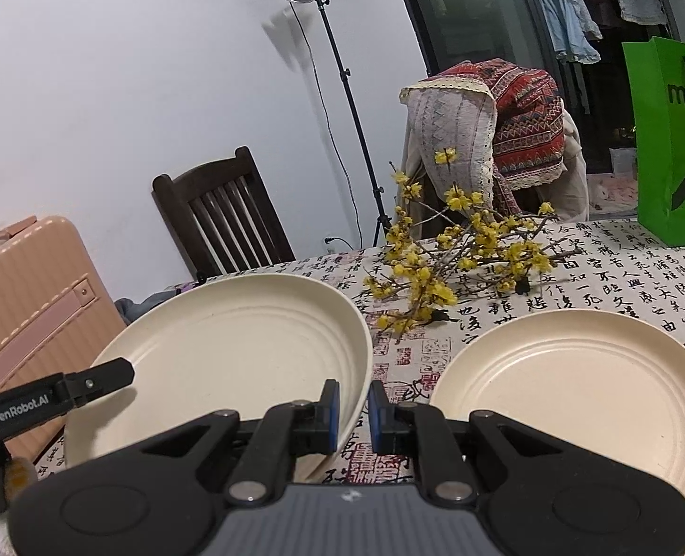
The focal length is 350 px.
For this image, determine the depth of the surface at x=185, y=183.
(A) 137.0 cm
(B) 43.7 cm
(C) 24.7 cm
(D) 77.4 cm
(D) 77.4 cm
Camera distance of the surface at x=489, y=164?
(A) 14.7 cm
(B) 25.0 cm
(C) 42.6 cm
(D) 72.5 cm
(D) 72.5 cm
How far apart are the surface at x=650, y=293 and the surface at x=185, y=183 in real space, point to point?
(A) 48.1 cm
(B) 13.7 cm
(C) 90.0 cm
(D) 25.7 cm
(C) 90.0 cm
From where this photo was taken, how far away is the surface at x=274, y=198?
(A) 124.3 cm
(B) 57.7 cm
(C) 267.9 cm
(A) 124.3 cm
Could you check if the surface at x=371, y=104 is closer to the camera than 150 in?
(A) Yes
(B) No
(A) Yes
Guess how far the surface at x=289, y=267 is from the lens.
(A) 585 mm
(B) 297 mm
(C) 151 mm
(A) 585 mm
